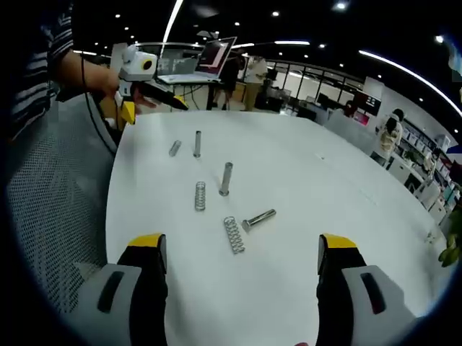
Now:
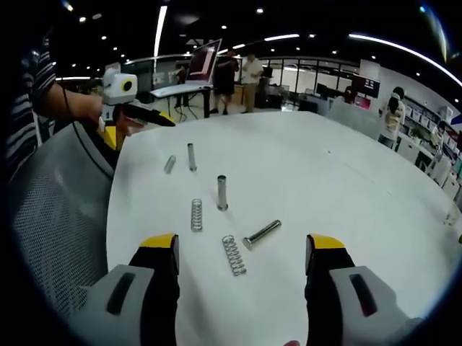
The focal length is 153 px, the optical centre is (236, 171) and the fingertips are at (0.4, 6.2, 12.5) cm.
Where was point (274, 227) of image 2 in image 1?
[270, 215]
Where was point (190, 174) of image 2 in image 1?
[193, 159]
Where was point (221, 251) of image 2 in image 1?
[222, 231]
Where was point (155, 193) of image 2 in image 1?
[160, 173]
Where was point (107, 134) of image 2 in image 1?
[126, 109]
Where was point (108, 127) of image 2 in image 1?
[127, 102]
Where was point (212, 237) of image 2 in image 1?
[214, 217]
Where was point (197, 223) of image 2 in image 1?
[200, 204]
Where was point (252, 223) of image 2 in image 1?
[250, 209]
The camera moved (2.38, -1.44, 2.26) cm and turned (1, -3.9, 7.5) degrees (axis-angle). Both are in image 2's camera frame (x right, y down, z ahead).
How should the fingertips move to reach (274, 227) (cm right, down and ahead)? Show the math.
Match in image 1: (270, 215)
Lens distortion: too large to triangulate
Estimated depth: about 19.6 cm
Right of the camera: about 5.2 cm
Down from the camera: about 7.6 cm
From the fingertips = (right, down, depth) - fingertips = (5.2, 7.6, 19.6) - (0.4, 6.2, 12.5) = (4.8, 1.4, 7.1) cm
Would the fingertips close on that exact spot? no
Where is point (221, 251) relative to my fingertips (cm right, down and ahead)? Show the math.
Match in image 1: (222, 231)
Lens distortion: small
Corrected for the turn = (222, 231) rotated by (-1, 3.9, -7.5) degrees = (241, 235)
Shift in x = 241 - 221 = 20 px
Pixels from centre = 241 - 236 = 5 px
Depth = (focal length * move right - pixels from centre * move ahead) / shift = (153 * 2.38 - 5 * 2.26) / 20 = (364.14 - 11.3) / 20 = 352.84 / 20 = 17.6 cm
Right of the camera: about -2.0 cm
Down from the camera: about 10.2 cm
From the fingertips = (right, down, depth) - fingertips = (-2.0, 10.2, 17.6) - (0.4, 6.2, 12.5) = (-2.4, 4.0, 5.1) cm
Would the fingertips close on that exact spot? no
